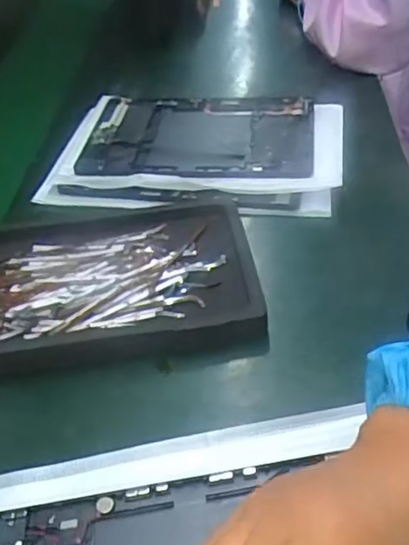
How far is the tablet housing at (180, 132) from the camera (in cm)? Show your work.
Endpoints: (88, 137), (313, 137)
Actual span ≈ 23.6 cm
Apparent span = 313 - 88 = 225 px
Focal length ≈ 590 px
Distance = focal length * actual span / apparent span = 590 * 23.6 / 225 = 61.9 cm
